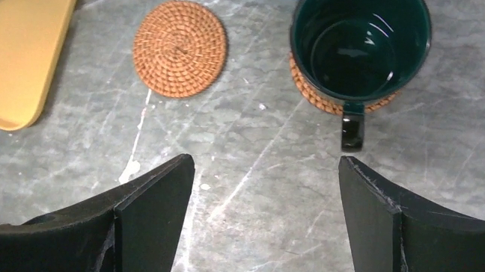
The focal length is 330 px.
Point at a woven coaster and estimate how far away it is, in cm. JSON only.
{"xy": [180, 36], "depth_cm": 32.0}
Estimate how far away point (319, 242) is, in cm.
29.4
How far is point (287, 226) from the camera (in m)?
0.299
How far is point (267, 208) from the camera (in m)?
0.303
